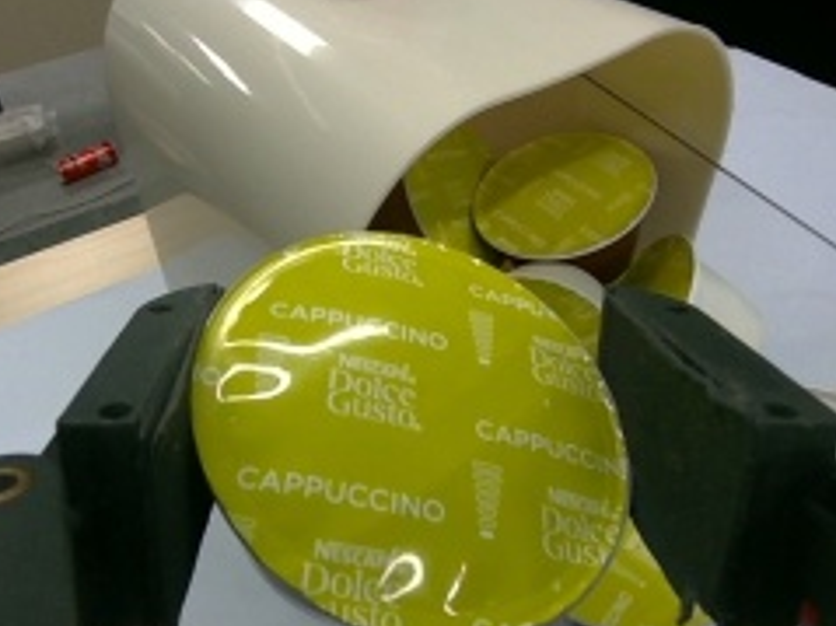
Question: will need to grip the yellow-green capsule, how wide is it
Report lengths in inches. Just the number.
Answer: 2.1

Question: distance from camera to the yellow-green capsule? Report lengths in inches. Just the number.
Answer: 3.4

